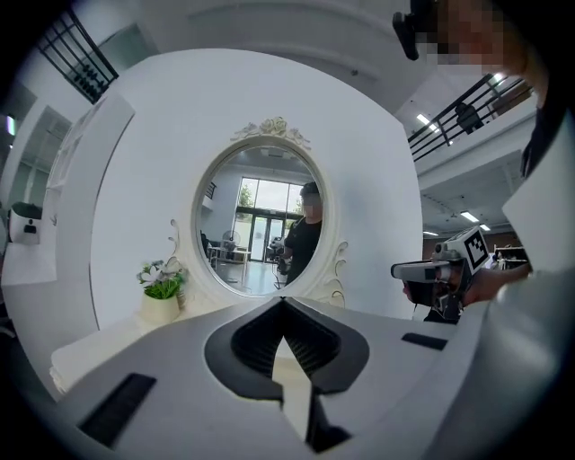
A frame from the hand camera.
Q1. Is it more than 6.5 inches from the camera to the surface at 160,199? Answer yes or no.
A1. Yes

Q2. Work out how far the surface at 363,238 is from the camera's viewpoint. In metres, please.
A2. 0.496 metres

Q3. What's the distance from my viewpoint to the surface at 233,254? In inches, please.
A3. 18.0 inches

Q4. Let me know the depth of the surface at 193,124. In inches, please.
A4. 18.2 inches

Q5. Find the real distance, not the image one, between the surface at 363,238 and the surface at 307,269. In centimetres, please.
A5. 26.3 centimetres

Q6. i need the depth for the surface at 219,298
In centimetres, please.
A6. 39.4 centimetres

